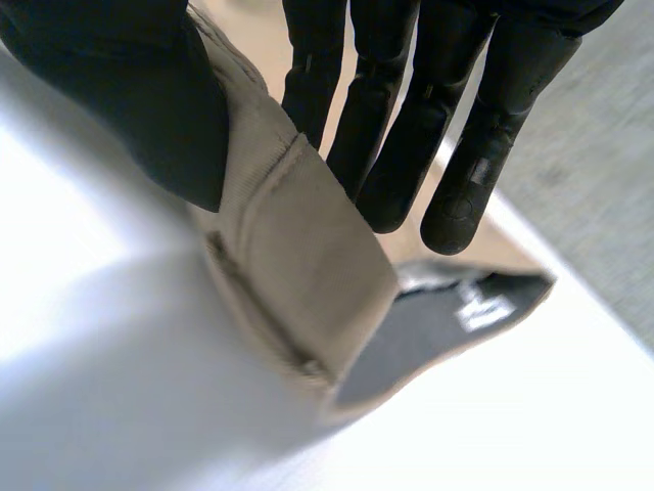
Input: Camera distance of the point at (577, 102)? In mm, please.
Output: 539 millimeters.
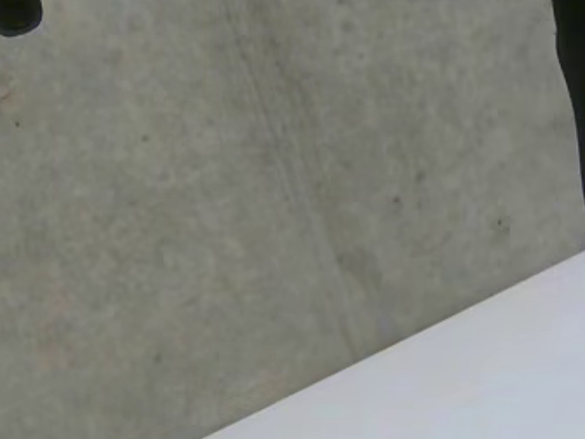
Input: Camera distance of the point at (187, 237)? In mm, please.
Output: 711 millimeters.
